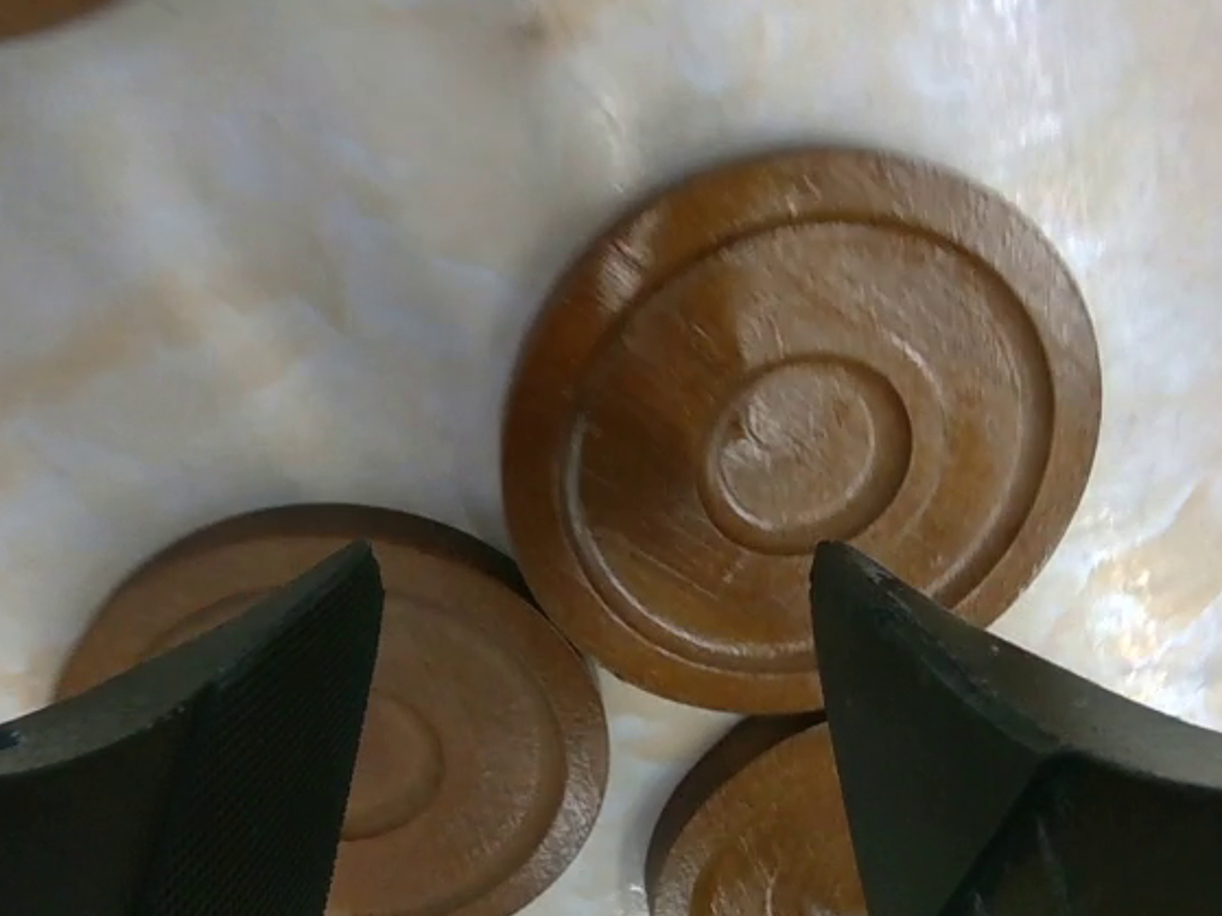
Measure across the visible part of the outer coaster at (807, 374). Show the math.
True size ≈ 11.1 cm
Opposite edges: (520, 558), (1075, 284)
Size in the image = √((1075 - 520)² + (558 - 284)²) = 619 px
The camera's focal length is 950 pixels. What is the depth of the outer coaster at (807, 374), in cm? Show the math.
Distance = focal length · true size / size in the image = 950 · 11.1 / 619 = 17.0 cm
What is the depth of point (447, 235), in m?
0.16
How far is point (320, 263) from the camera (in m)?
0.16
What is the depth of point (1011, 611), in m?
0.20
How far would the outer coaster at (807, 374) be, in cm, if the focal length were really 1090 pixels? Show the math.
Distance = focal length · true size / size in the image = 1090 · 11.1 / 619 = 19.5 cm
